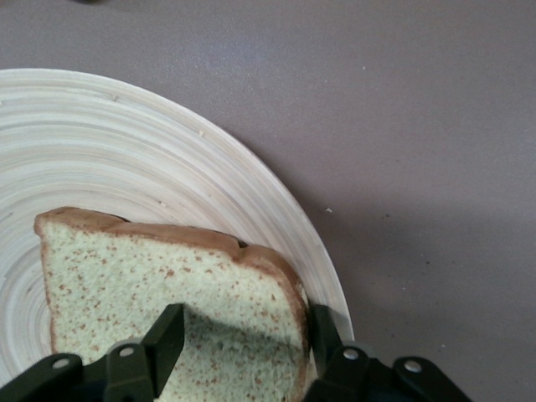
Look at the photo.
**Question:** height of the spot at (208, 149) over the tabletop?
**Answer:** About 4.1 cm

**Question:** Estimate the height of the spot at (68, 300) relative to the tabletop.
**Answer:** About 3.7 cm

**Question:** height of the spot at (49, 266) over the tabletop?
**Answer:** About 3.7 cm

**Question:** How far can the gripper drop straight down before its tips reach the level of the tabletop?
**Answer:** About 3.1 cm

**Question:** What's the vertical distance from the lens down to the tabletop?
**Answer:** About 18.2 cm

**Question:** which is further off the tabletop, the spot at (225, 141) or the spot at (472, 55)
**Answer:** The spot at (225, 141)

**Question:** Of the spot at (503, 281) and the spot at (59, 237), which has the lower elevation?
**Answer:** The spot at (503, 281)

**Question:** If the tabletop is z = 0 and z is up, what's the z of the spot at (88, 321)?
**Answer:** About 3.8 cm

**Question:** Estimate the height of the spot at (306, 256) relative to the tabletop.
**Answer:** About 4.0 cm

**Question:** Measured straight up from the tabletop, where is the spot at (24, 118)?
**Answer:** About 3.9 cm

